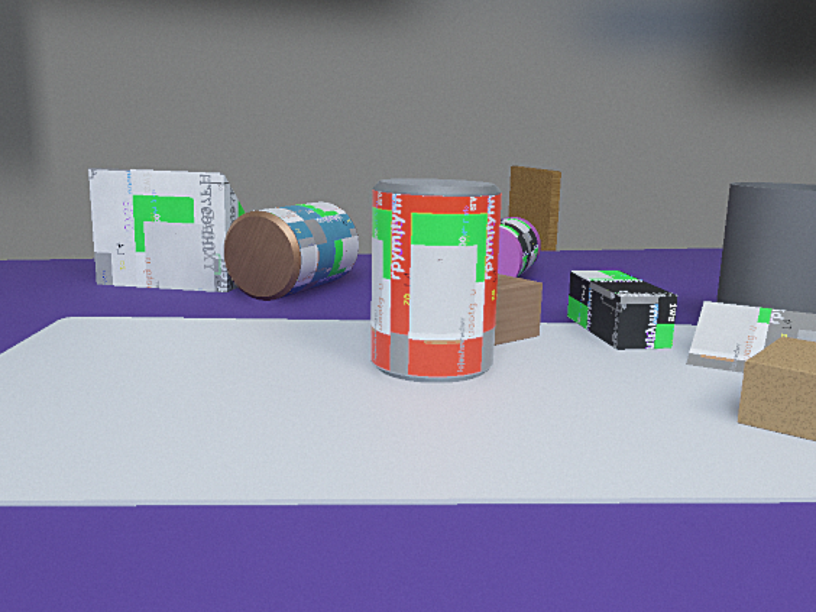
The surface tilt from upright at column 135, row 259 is 0°.
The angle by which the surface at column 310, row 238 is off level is 65°.
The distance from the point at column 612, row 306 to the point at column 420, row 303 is 6.4 in.
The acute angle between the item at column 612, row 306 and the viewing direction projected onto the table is 9°.
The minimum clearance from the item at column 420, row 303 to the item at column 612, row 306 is 3.8 in.
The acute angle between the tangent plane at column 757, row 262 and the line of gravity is 0°.
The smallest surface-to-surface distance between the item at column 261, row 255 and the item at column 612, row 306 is 8.1 in.
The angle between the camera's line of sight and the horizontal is 12°.
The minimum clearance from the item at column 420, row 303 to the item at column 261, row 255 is 6.4 in.
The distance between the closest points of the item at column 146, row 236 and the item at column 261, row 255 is 0.3 in.
